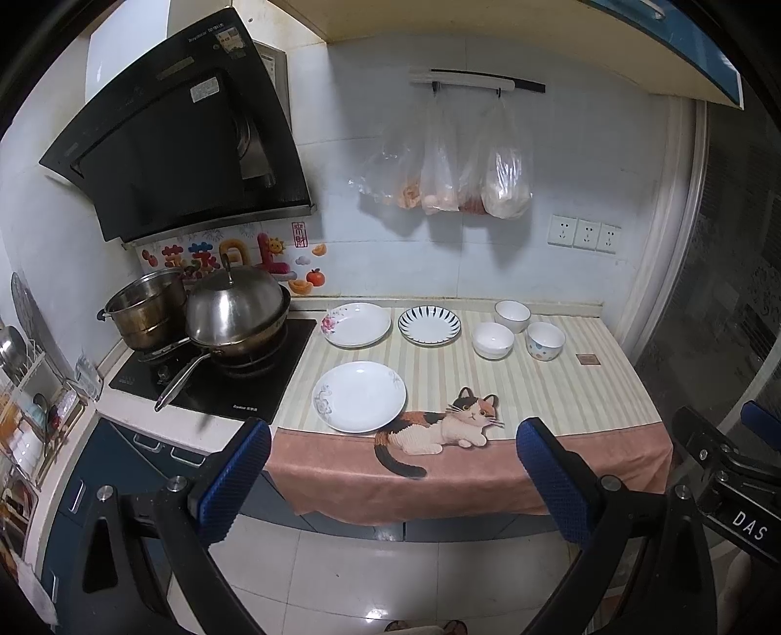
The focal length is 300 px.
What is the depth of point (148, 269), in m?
0.90
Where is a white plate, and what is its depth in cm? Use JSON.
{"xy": [359, 397], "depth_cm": 66.6}
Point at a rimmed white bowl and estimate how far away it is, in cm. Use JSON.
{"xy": [511, 316], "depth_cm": 80.7}
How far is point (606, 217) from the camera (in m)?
0.68
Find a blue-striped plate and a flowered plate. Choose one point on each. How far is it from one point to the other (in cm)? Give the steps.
Blue-striped plate: at (428, 326), depth ≈ 86.6 cm
Flowered plate: at (358, 324), depth ≈ 88.6 cm
Offset across the image ≈ 20.7 cm
Depth offset = 88.6 - 86.6 = 2.0 cm
Total distance = √(offset across the image² + depth offset²) = √(20.7² + 2.0²) = 20.8 cm
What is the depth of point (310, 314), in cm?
93.4
